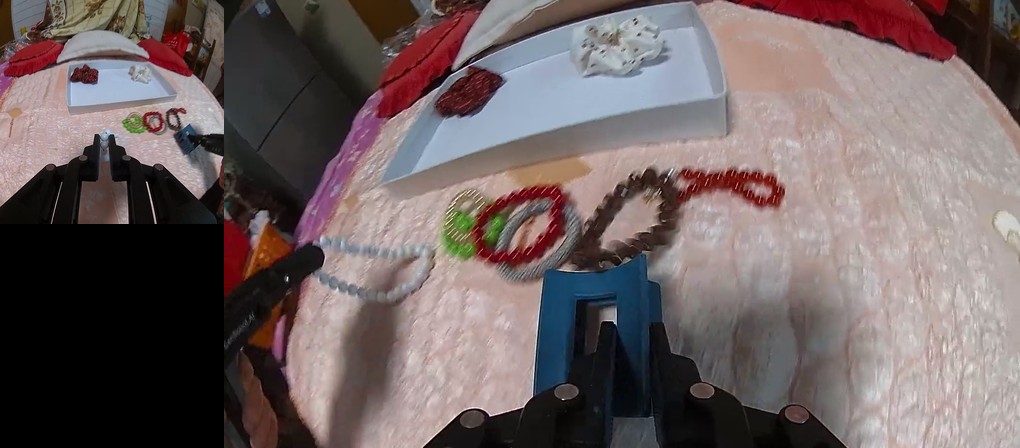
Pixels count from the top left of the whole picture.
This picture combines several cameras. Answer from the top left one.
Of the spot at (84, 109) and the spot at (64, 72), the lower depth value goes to the spot at (84, 109).
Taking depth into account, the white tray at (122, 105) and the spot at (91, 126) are nine centimetres apart.
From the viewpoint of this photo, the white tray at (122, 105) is twenty-six centimetres away.
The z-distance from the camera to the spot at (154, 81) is thirty-eight centimetres.
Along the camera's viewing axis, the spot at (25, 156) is sixteen centimetres out.
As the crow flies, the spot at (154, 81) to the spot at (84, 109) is thirty centimetres.
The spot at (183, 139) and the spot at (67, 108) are thirty centimetres apart.
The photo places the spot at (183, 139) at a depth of twenty-one centimetres.
